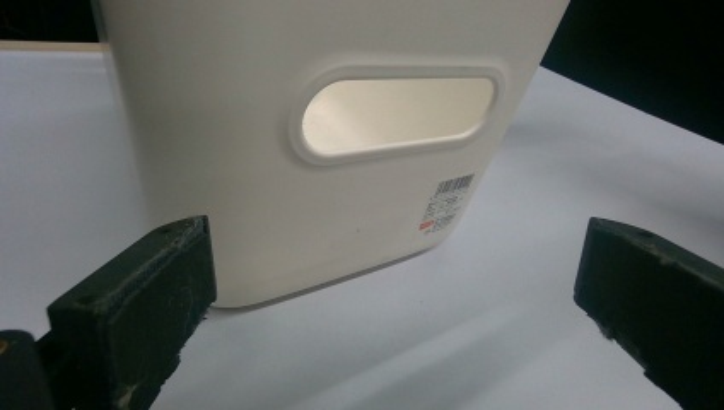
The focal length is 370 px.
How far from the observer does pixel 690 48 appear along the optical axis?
58.6 centimetres

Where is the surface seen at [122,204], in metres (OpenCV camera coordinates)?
(-0.141, 0.000, 0.217)

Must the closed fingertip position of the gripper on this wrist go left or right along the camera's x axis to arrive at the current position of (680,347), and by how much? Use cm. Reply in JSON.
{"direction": "right", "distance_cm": 4.6}

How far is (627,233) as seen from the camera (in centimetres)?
7.6

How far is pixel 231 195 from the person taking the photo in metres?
0.131

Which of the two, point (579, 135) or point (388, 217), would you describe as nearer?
point (388, 217)

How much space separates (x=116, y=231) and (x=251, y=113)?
0.139 metres

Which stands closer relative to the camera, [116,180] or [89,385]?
[89,385]

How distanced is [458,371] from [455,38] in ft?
0.470

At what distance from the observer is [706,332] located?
2.44 inches

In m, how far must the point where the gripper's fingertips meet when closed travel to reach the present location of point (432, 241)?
0.119

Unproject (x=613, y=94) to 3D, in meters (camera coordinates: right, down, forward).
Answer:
(0.466, -0.201, 0.673)

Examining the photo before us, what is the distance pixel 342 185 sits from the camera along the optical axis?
0.501 feet

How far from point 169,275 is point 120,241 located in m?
0.158

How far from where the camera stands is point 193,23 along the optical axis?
0.094m

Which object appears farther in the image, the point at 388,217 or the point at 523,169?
the point at 523,169

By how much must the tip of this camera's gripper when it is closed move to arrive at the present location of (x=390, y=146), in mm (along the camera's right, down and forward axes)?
(2, -31, 40)

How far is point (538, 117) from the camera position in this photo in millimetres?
490

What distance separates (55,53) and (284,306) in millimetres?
366

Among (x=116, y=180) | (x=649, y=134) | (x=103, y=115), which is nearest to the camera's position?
(x=116, y=180)

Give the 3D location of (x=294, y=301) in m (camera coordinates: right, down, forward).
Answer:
(-0.033, 0.049, 0.185)

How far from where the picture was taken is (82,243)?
19.0 cm

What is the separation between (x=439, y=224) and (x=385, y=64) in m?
0.115

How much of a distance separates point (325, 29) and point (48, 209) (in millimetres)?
196

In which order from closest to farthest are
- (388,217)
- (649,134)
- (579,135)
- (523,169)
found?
(388,217)
(523,169)
(579,135)
(649,134)

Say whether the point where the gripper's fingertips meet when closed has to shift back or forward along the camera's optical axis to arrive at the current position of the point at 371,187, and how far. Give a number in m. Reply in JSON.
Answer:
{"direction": "forward", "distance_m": 0.050}

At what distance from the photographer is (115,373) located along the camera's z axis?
5.4cm
